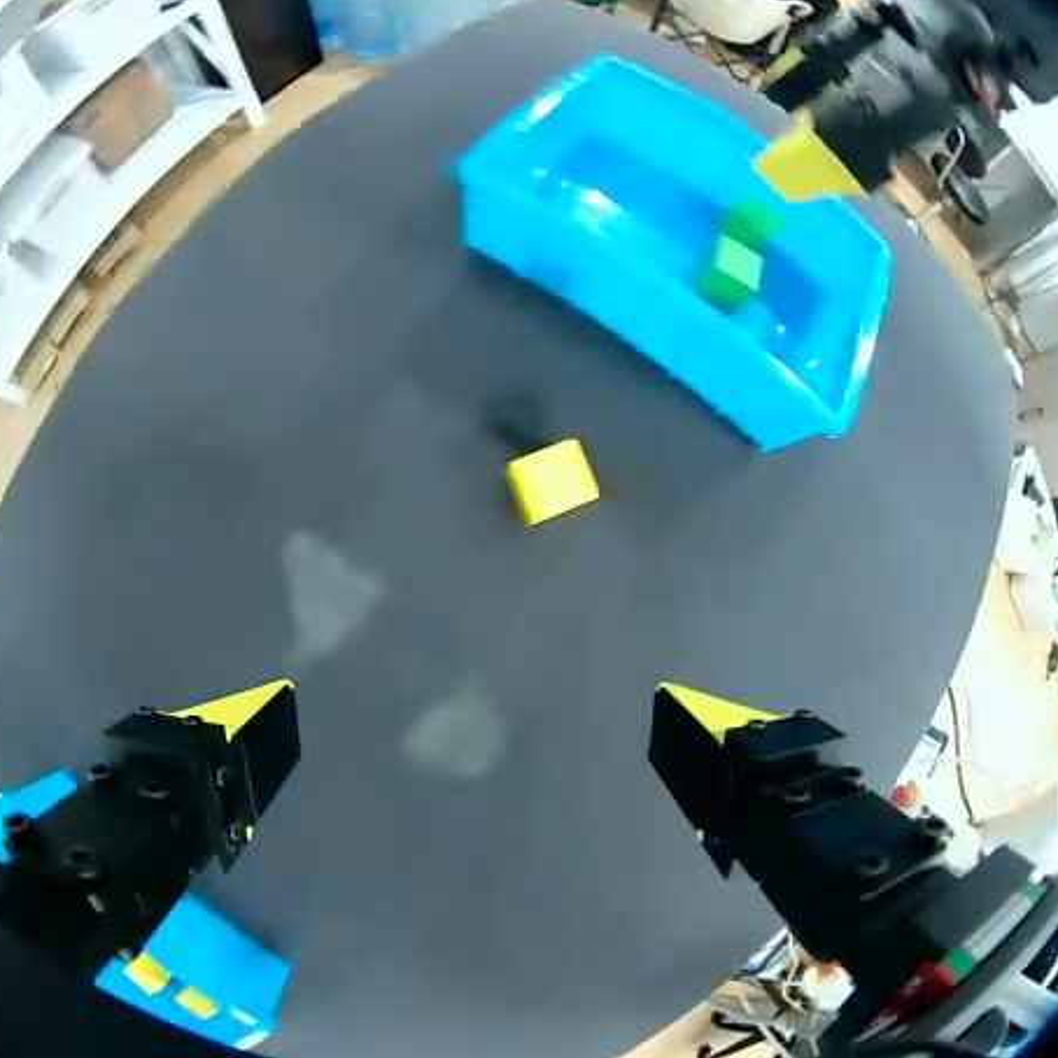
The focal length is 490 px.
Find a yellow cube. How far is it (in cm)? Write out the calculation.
Location: (551, 478)
Opposite edges: (516, 495), (590, 466)
Size in the image = sqrt((590 - 516)^2 + (495 - 466)^2) = 79 px
Real size: about 3.7 cm
Distance = focal length * real size / size in the image = 490 * 3.7 / 79 = 22.9 cm
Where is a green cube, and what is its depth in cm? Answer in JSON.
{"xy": [732, 278], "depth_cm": 22.8}
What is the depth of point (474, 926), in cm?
22.1
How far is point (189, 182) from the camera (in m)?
1.03
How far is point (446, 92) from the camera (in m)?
0.28
